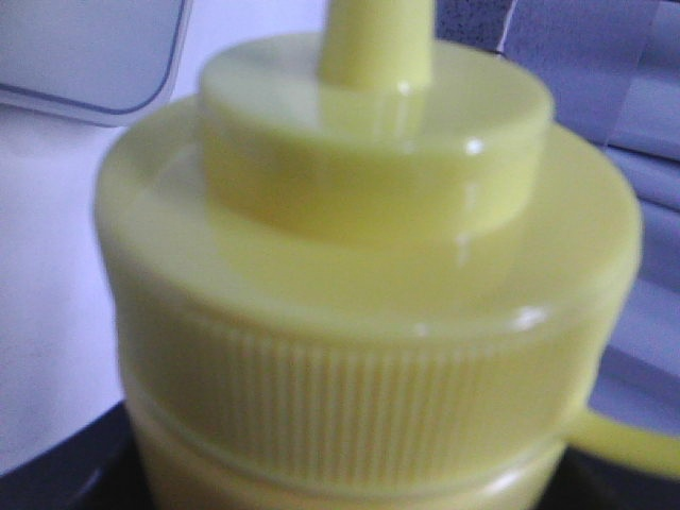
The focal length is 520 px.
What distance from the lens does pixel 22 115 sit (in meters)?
0.188

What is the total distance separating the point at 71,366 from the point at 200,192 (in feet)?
0.657

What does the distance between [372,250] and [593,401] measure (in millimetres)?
961

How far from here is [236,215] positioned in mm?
75

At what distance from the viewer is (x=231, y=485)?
6.8cm

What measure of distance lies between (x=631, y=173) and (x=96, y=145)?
0.807 meters

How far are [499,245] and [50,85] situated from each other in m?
0.137

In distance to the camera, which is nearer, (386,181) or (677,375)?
(386,181)

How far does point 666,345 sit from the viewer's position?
0.810 m

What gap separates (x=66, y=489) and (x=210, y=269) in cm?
3.3

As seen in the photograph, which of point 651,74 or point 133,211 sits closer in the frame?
point 133,211

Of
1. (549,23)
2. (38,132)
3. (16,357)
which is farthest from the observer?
(549,23)

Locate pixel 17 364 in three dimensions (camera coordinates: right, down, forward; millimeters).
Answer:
(-132, 50, 217)

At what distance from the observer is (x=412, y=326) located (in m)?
0.061

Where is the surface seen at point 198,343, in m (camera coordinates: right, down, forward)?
(-0.016, 0.012, 0.062)

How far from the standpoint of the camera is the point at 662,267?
825mm

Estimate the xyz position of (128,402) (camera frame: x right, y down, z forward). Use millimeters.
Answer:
(-31, 24, 79)

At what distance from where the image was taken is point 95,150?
21.5 centimetres

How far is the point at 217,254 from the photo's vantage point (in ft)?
0.221

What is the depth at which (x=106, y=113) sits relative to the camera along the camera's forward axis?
0.173 metres

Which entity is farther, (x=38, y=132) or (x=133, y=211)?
(x=38, y=132)

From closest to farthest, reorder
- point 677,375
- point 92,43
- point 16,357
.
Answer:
point 92,43
point 16,357
point 677,375

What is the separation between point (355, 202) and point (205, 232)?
0.021 meters
